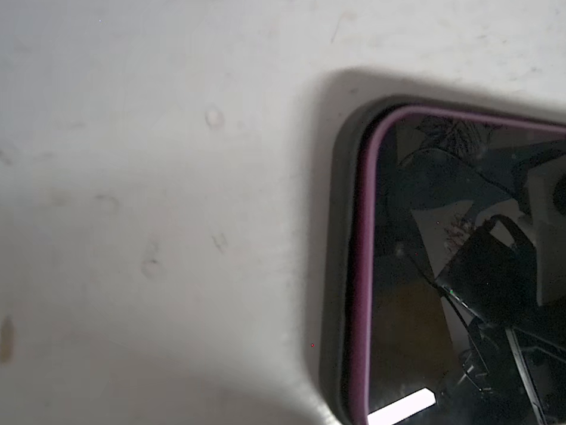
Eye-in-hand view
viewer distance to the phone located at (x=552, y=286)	0.097 m
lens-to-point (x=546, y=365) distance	0.097 m
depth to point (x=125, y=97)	0.083 m
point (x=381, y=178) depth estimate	0.084 m
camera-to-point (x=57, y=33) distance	0.080 m
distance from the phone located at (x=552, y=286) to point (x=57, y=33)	0.121 m
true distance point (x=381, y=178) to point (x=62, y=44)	0.064 m
